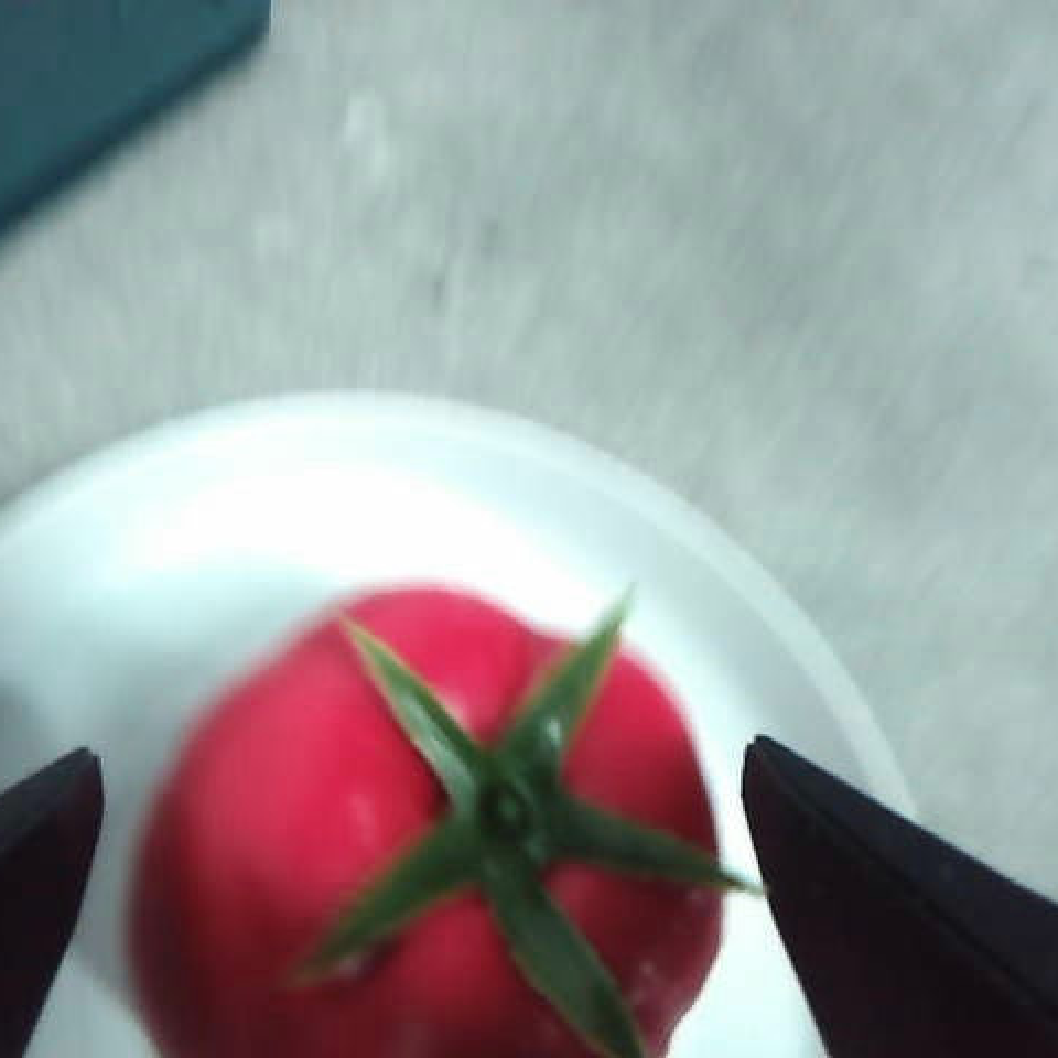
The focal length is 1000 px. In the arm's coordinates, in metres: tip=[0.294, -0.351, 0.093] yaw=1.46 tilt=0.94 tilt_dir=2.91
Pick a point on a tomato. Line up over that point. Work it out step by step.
Tomato: pixel (433, 862)
Spot straight below the gripper: (434, 770)
Error right in the picture ~ -0.002 m
Error up in the picture ~ -0.012 m
Picture right, in the arm's axes = (cos(yaw), sin(yaw)) = (cos(1.46), sin(1.46)) = (0.111, 0.994)
Picture up, in the arm's axes = (-sin(yaw), cos(yaw)) = (-0.994, 0.111)
Move = error right * picture right + error up * picture up = -0.002 * (0.111, 0.994) + (-0.012) * (-0.994, 0.111) = (0.012, -0.003) m
New position = tip + move = (0.294, -0.351) + (0.012, -0.003) = (0.306, -0.354) m
Distance to move = sqrt(0.012**2 + (-0.003)**2) = 0.012 m
Already lined up (within 0.02 m)? 0.012 < 0.02, so yes
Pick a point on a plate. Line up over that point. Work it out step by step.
Plate: pixel (258, 508)
Spot straight below the gripper: (434, 770)
Error right in the picture ~ -0.027 m
Error up in the picture ~ 0.068 m
Picture right, in the arm's axes = (cos(yaw), sin(yaw)) = (cos(1.46), sin(1.46)) = (0.111, 0.994)
Picture up, in the arm's axes = (-sin(yaw), cos(yaw)) = (-0.994, 0.111)
Move = error right * picture right + error up * picture up = -0.027 * (0.111, 0.994) + 0.068 * (-0.994, 0.111) = (-0.071, -0.019) m
New position = tip + move = (0.294, -0.351) + (-0.071, -0.019) = (0.223, -0.370) m
Distance to move = sqrt((-0.071)**2 + (-0.019)**2) = 0.073 m
Already lined up (within 0.02 m)? 0.073 >= 0.02, so no
